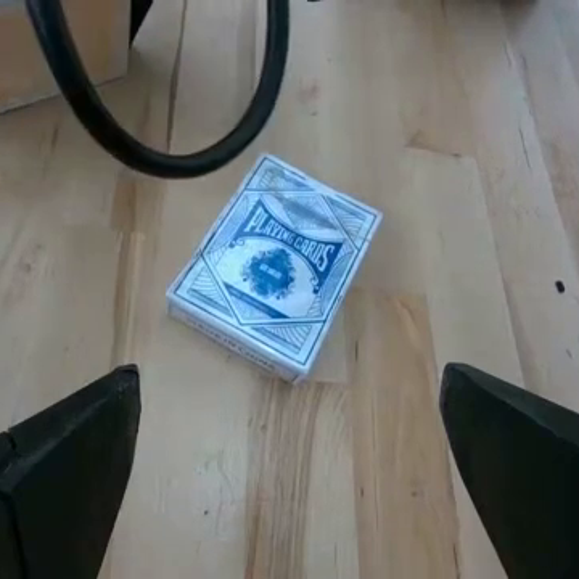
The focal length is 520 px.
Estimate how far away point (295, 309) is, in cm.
21.7
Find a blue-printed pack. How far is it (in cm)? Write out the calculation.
Pixel: (259, 288)
Edge pixels: (209, 231), (341, 300)
Size in the image = √((341 - 209)² + (300 - 231)²) = 149 px
Real size ≈ 6.4 cm
Depth = focal length · real size / size in the image = 520 · 6.4 / 149 = 22.3 cm
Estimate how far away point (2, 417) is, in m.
0.196
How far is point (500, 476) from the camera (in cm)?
8.5
